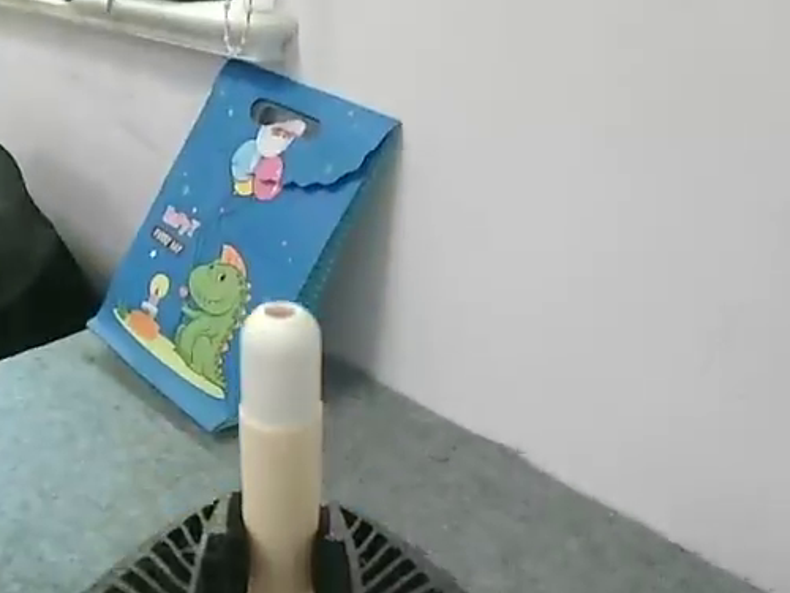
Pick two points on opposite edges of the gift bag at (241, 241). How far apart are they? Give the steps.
True size ≈ 26.4 cm
Edges: (163, 393), (320, 91)
Size in pixels = √((320 − 163)² + (393 − 91)²) = 340 px
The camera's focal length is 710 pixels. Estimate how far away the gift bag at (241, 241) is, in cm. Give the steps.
Depth = focal length × true size / size in pixels = 710 × 26.4 / 340 = 55.1 cm
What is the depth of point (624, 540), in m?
0.46
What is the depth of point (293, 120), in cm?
55.0
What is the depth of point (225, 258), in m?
0.57
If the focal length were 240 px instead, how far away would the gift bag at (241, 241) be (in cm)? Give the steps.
Depth = focal length × true size / size in pixels = 240 × 26.4 / 340 = 18.6 cm
